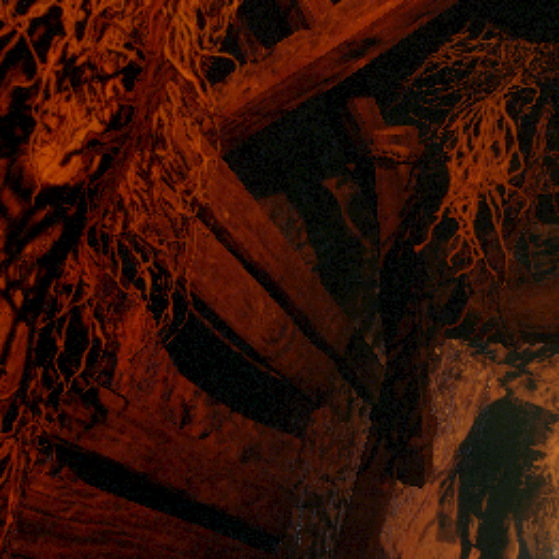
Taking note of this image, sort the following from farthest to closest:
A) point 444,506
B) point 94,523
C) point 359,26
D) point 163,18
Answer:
1. point 444,506
2. point 359,26
3. point 94,523
4. point 163,18

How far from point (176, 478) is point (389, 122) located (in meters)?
2.47

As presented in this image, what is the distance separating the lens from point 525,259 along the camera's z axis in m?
4.79

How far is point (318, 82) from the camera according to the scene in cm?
269

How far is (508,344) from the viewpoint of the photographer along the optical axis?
399 centimetres

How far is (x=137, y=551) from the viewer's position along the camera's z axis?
92.7 inches

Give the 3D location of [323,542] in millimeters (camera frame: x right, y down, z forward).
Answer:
(282, 1685, 4114)

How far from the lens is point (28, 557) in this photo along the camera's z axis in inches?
77.9

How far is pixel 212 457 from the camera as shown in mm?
2681

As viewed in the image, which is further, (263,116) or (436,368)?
(436,368)

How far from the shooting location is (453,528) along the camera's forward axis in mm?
6450

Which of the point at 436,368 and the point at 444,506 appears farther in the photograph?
the point at 444,506

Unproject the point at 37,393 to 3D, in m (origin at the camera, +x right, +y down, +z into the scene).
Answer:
(-0.54, 0.27, 1.55)

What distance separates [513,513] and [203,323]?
4.79m

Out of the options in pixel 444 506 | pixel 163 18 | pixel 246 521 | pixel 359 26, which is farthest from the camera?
pixel 444 506

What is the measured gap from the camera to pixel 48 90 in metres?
1.68

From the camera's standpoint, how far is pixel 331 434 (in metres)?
4.16

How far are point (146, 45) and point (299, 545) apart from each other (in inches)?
117

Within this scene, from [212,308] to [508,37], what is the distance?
5.52 feet

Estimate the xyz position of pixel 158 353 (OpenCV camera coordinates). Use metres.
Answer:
(-0.49, 0.32, 2.84)

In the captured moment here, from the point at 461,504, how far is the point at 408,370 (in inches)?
154

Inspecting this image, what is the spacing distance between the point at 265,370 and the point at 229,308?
1.06 meters
